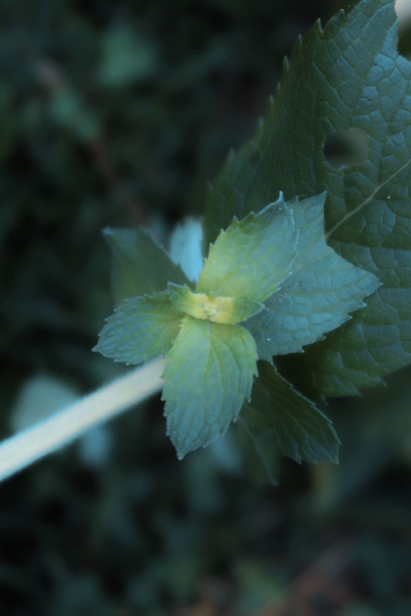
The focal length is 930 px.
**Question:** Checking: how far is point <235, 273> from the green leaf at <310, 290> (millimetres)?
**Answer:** They're about 14 mm apart.

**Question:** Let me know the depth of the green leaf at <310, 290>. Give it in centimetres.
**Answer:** It's 16.0 cm away.

